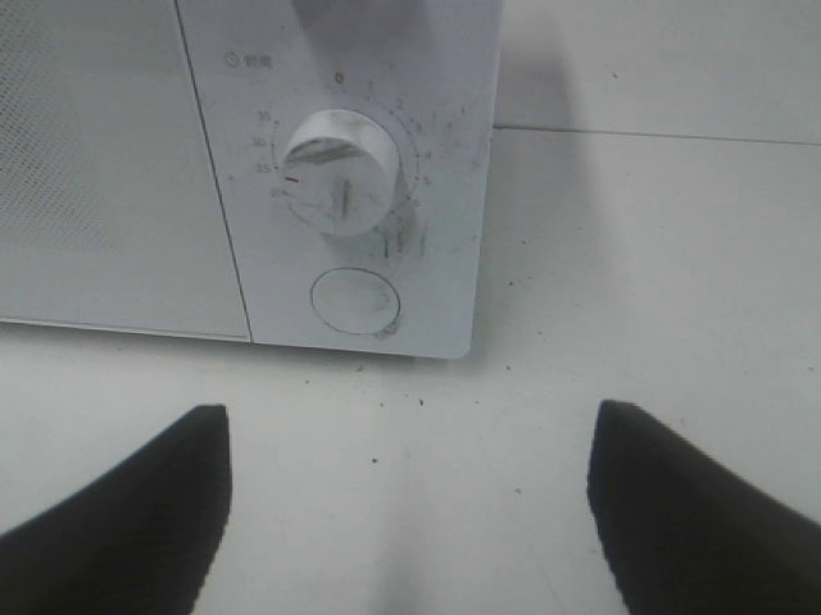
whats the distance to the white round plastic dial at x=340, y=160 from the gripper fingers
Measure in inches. 4.0
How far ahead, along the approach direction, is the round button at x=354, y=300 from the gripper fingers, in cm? 13.3
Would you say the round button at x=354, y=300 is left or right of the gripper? left
